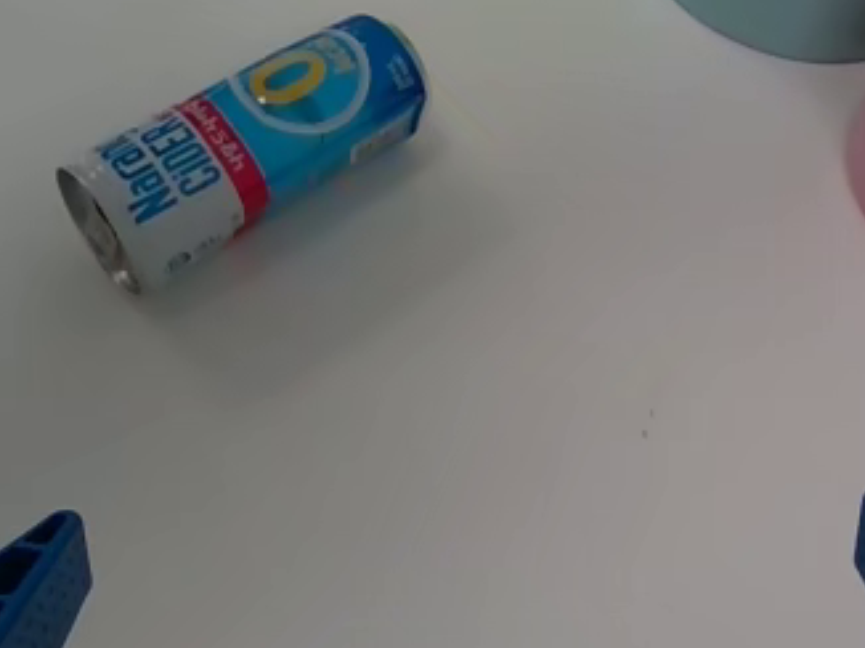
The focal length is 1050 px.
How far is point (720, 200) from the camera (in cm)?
43.6
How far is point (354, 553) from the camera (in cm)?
32.9
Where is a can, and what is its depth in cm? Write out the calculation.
Location: (242, 152)
Endpoints: (84, 242), (411, 49)
Apparent size = √((411 - 84)² + (242 - 49)²) = 380 px
Physical size ≈ 13.8 cm
Distance = focal length · physical size / apparent size = 1050 · 13.8 / 380 = 38.1 cm
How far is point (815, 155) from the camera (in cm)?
46.0
